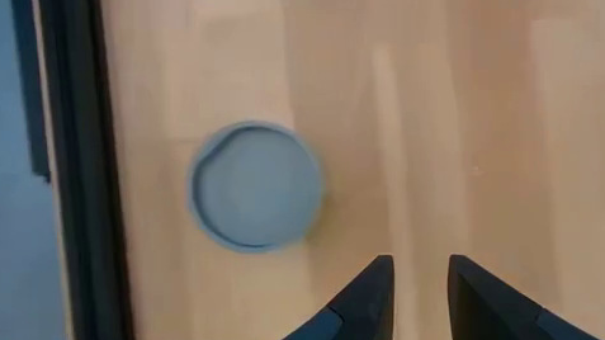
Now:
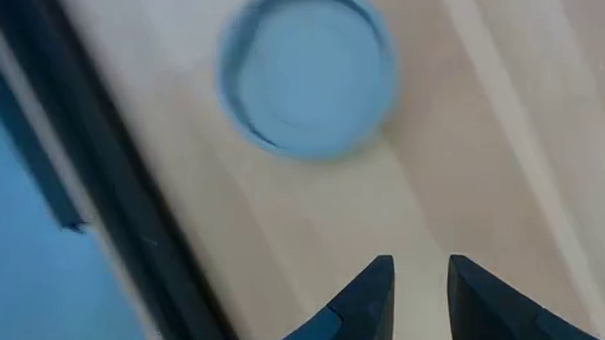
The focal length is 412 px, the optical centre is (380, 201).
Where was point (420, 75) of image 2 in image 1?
[349, 208]
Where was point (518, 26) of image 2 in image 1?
[432, 199]
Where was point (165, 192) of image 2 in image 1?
[126, 221]
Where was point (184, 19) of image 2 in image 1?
[194, 102]
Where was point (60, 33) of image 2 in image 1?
[98, 80]
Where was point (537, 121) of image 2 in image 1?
[421, 272]
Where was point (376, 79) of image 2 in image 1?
[305, 209]
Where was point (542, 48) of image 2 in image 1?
[443, 221]
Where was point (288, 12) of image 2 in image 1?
[262, 140]
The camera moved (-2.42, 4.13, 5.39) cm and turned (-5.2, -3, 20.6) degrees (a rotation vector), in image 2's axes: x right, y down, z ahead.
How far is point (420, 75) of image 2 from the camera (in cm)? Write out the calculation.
Match in image 1: (349, 208)
Lens distortion: small
Corrected for the turn = (349, 208) rotated by (5.2, 3, -20.6) degrees = (368, 178)
Disparity in y = 178 - 75 = 103 px
Pixels from centre = 178 - 201 = -23 px
Depth = (focal length * move down - pixels from centre * move ahead) / disparity = (412 * 4.13 - (-23) * 5.39) / 103 = (1701.56 - (-123.97)) / 103 = 1825.53 / 103 = 17.7 cm
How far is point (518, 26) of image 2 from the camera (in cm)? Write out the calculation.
Match in image 1: (432, 199)
Lens distortion: small
Corrected for the turn = (432, 199) rotated by (5.2, 3, -20.6) degrees = (443, 140)
Disparity in y = 140 - 26 = 114 px
Pixels from centre = 140 - 201 = -61 px
Depth = (focal length * move down - pixels from centre * move ahead) / disparity = (412 * 4.13 - (-61) * 5.39) / 114 = (1701.56 - (-328.79)) / 114 = 2030.35 / 114 = 17.8 cm
